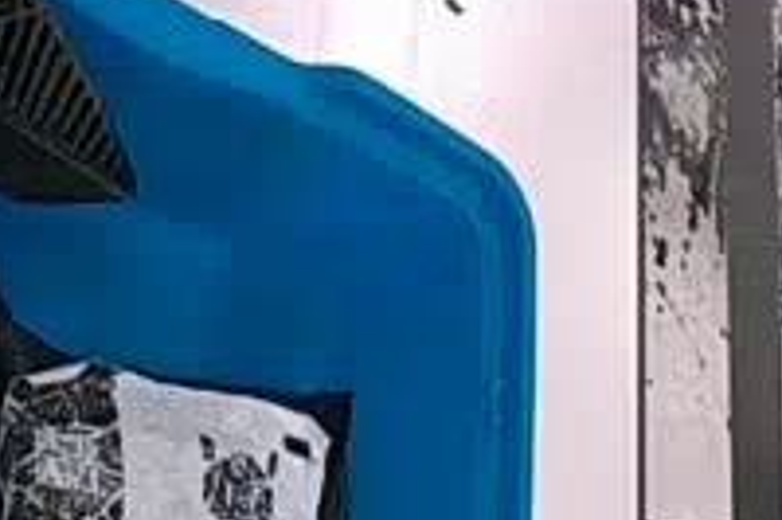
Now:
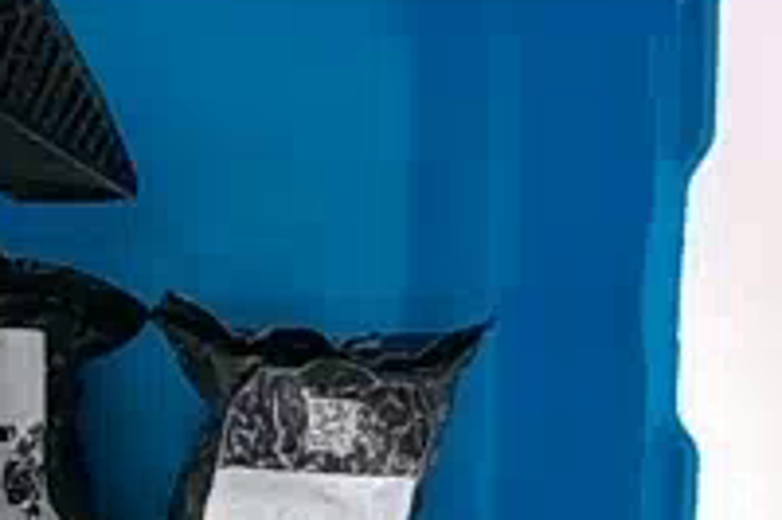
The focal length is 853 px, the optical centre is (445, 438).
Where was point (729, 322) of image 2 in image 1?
out of view
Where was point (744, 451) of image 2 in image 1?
out of view
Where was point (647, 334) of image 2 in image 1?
out of view
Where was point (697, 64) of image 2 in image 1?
[514, 479]
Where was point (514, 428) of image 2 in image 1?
out of view
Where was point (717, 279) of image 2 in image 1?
out of view
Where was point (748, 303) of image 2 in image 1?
out of view
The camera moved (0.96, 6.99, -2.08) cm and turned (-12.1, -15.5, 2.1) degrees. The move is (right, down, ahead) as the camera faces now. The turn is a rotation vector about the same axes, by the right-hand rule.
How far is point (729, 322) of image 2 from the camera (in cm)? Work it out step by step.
Match in image 1: out of view, so can't triangulate
Depth ≈ 36.3 cm
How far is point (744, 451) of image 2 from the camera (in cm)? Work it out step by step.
Match in image 1: out of view, so can't triangulate
Depth ≈ 37.2 cm
